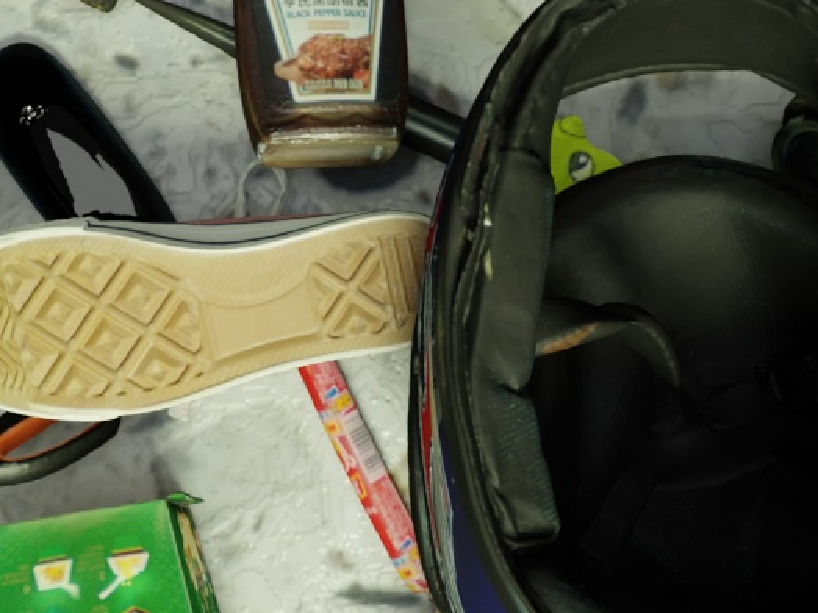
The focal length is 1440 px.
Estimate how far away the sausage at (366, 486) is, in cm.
69.8
